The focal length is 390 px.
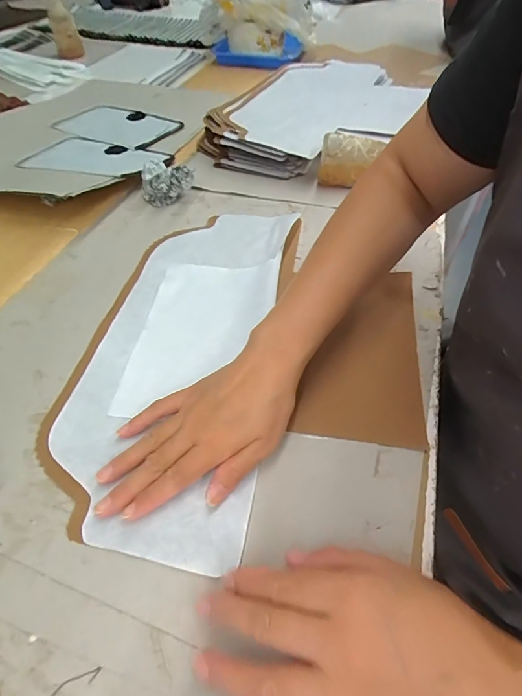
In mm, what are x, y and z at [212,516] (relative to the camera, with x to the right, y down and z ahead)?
(-35, 122, 280)

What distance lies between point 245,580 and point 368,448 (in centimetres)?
13.6

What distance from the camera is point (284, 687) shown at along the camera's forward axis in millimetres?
189

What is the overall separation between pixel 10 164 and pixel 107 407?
532 mm

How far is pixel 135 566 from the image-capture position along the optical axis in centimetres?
25.9

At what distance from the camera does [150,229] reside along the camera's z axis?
0.51 meters

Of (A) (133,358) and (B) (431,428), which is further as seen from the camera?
(A) (133,358)

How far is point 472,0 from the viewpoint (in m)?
0.81

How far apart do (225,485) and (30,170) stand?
57.7 centimetres

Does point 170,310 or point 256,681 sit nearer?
point 256,681

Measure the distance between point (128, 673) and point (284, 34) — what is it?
3.678 ft

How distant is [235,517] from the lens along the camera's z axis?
27.9 cm

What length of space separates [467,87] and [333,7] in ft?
4.33

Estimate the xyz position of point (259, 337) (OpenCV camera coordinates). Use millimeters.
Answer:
(-1, -8, 315)

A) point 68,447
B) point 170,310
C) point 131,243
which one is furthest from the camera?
point 131,243

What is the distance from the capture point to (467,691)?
18.5 centimetres

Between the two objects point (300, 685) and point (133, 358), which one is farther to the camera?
point (133, 358)

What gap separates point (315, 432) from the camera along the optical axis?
319mm

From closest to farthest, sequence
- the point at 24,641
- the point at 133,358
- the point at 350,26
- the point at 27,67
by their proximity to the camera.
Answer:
the point at 24,641 → the point at 133,358 → the point at 27,67 → the point at 350,26

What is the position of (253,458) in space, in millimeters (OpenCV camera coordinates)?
(-6, 82, 288)

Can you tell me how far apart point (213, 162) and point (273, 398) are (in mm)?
455

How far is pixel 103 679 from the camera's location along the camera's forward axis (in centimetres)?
22.3

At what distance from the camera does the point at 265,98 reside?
26.94 inches
